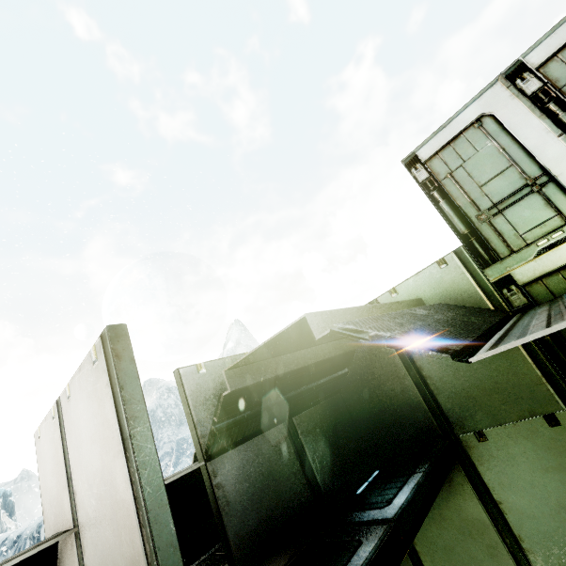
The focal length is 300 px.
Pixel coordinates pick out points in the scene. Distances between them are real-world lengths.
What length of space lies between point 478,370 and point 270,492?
12.3 ft

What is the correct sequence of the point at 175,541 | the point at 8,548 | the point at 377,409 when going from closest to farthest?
the point at 175,541 < the point at 377,409 < the point at 8,548

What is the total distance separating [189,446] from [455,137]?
68.7 m

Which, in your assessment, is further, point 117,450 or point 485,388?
point 485,388

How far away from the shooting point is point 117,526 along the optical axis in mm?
2265

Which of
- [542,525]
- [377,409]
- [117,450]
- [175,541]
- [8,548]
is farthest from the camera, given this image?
[8,548]

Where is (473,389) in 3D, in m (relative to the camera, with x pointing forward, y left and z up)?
(4.94, -3.12, -1.75)

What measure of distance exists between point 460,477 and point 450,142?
567cm

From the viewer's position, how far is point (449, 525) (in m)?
5.17

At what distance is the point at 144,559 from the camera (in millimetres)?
1954

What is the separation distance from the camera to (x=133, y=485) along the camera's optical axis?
6.74ft

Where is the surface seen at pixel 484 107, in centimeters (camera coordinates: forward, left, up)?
(483, -321, 279)

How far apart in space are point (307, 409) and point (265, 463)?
4.61 ft

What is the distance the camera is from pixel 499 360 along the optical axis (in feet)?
15.4

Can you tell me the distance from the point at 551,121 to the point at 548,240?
1.68 metres

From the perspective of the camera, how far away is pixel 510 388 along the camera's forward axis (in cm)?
461

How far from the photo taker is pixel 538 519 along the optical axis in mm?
4402

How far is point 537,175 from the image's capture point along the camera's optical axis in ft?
14.5

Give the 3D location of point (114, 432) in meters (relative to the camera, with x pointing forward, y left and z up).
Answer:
(2.29, 1.29, -1.15)

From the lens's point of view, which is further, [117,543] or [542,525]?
[542,525]

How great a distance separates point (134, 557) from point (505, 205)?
6.01 metres

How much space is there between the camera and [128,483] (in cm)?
212

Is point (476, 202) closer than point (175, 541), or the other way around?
point (175, 541)
